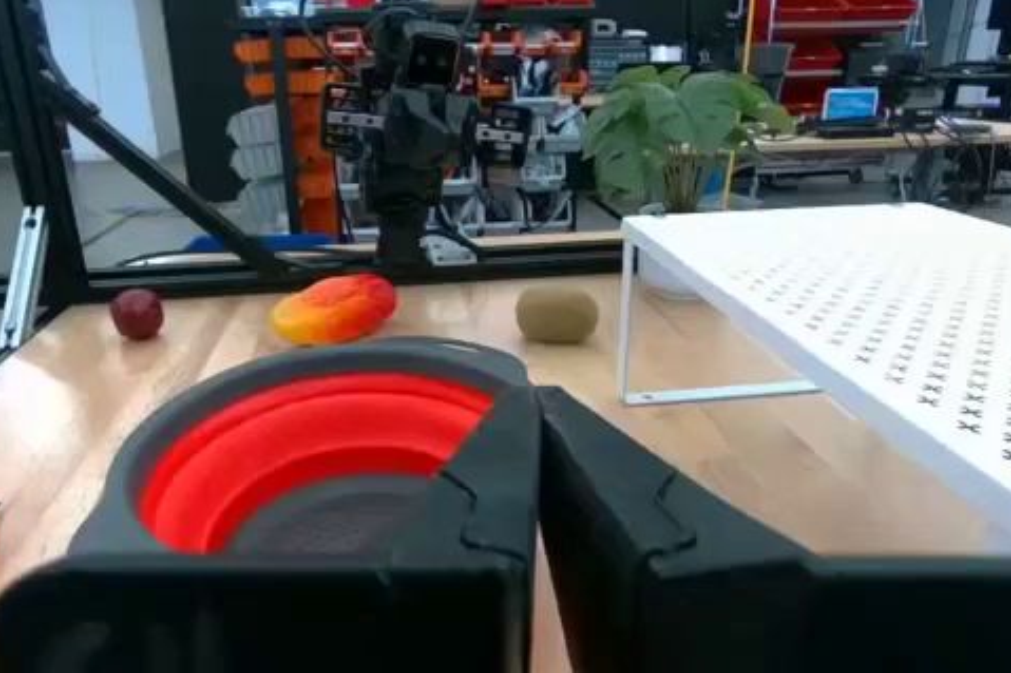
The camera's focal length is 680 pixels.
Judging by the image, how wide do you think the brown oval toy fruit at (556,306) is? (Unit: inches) 2.7in
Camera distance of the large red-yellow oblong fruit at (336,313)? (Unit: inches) 23.4in
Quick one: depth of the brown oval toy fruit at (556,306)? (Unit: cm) 58.8cm
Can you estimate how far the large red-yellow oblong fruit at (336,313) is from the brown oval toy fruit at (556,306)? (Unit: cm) 19.0cm
